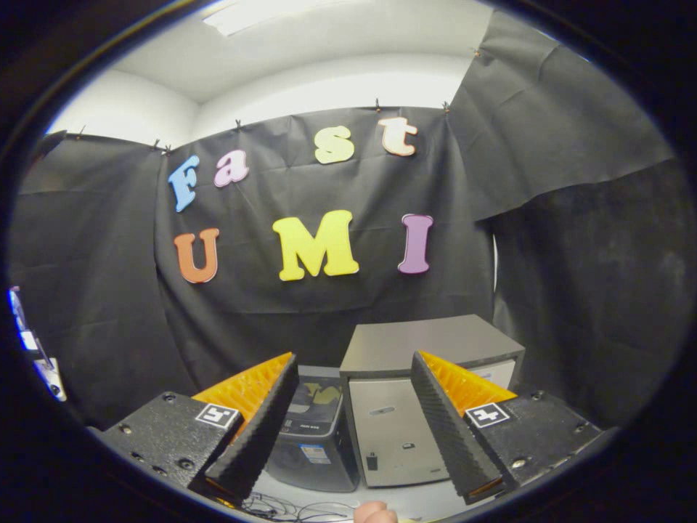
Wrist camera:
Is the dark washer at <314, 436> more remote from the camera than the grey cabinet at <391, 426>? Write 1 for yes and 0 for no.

1

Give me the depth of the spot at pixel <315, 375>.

690 millimetres

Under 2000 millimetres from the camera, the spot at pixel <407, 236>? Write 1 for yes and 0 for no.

1

